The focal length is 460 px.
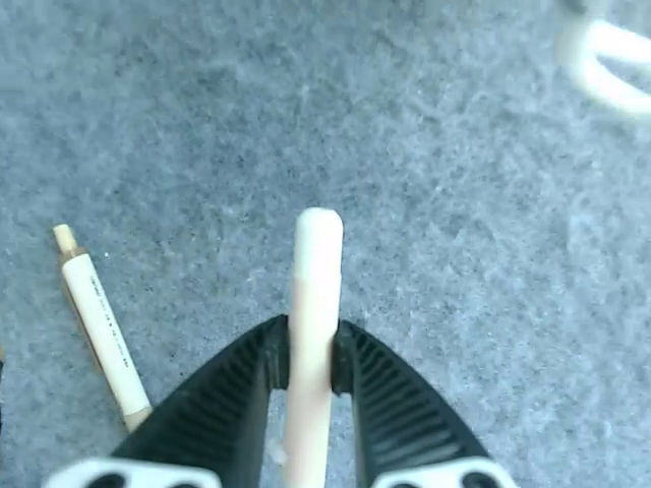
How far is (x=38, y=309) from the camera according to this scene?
18.2 centimetres

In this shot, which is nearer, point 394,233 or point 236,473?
point 236,473

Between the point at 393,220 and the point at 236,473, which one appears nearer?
the point at 236,473

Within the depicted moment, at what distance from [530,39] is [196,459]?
0.173m

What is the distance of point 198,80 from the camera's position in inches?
6.70

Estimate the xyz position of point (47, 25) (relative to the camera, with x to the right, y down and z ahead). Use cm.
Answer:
(-10.6, -8.0, 16.6)

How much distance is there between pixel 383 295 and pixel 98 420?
0.128 metres

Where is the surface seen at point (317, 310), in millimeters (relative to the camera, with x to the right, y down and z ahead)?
(-5, 18, 123)

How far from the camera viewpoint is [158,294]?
18.2 centimetres

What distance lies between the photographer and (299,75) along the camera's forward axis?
0.170m

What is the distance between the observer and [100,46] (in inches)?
6.61

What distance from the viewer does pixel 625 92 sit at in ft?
0.569

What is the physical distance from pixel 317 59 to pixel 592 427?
0.608 feet

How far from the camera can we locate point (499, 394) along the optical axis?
7.44 inches

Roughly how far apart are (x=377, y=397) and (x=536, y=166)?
0.122 metres

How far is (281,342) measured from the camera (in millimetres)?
121

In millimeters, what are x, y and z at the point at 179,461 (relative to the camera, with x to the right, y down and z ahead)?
(-26, 36, 77)

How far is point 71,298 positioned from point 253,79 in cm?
10.8

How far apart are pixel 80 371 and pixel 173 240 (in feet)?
0.219

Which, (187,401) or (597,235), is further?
(597,235)

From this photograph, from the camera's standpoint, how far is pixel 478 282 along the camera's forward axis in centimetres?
18.2
